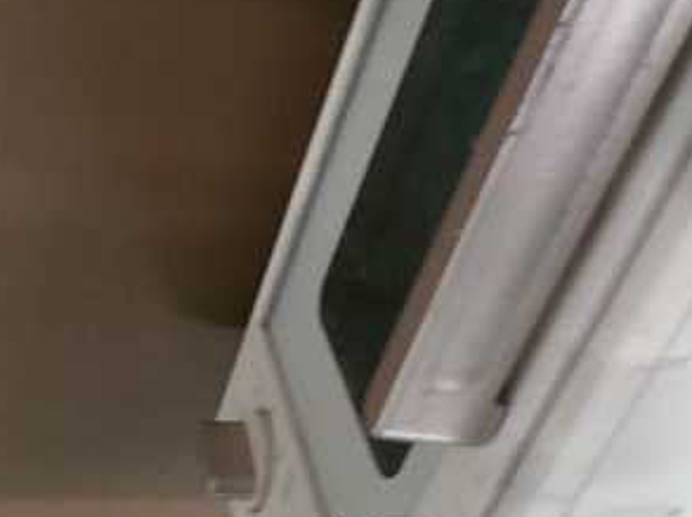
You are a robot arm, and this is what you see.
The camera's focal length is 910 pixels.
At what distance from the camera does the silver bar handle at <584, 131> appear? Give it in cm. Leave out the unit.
15
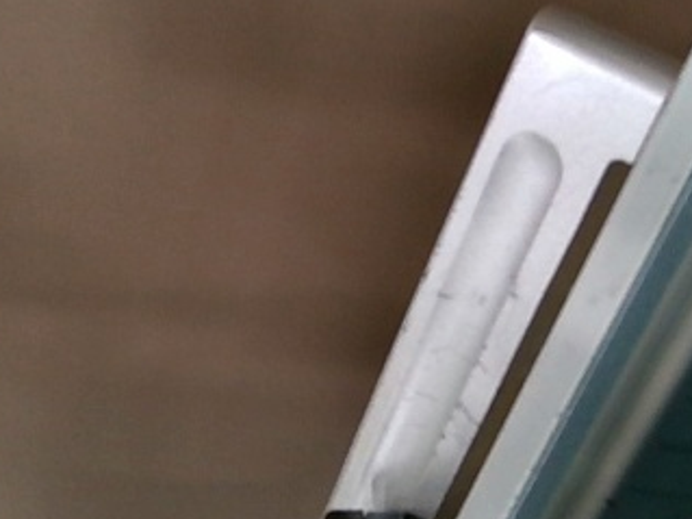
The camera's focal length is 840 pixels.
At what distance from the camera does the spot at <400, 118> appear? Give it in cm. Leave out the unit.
26
